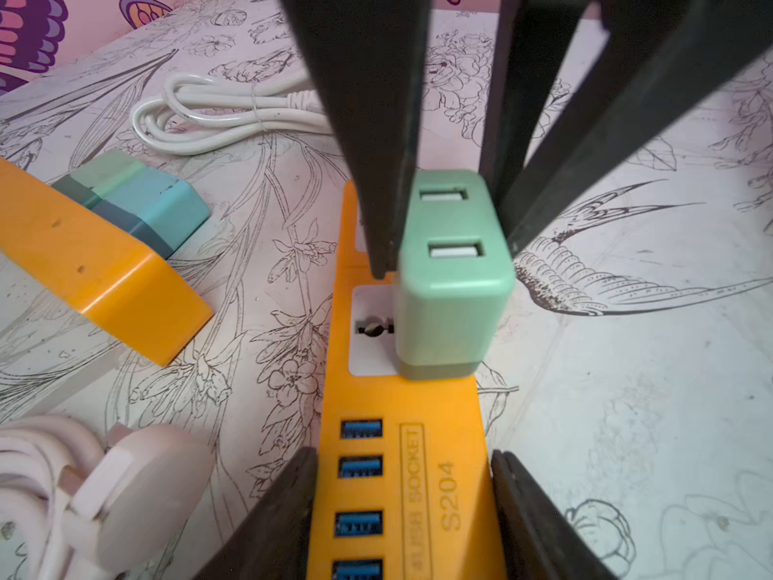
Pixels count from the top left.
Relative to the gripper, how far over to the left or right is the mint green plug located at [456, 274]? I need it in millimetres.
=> right by 11
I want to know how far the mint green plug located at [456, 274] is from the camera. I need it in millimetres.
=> 71
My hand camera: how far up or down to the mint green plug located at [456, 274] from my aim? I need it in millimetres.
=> up by 57
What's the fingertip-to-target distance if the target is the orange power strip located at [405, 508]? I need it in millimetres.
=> 16
